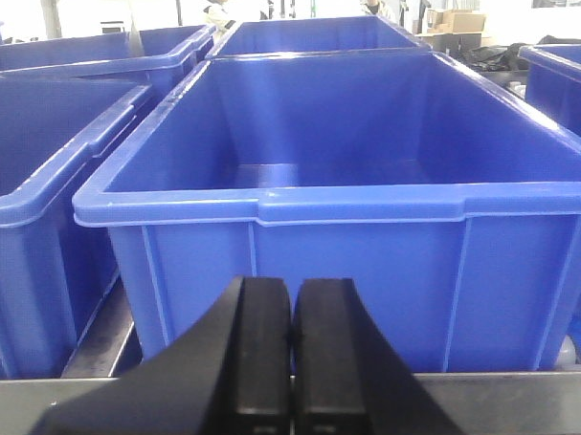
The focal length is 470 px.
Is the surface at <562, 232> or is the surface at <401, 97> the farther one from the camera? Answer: the surface at <401, 97>
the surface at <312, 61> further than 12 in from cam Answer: yes
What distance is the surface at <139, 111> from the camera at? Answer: 20.7 in
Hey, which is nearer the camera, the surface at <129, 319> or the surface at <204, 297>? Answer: the surface at <204, 297>
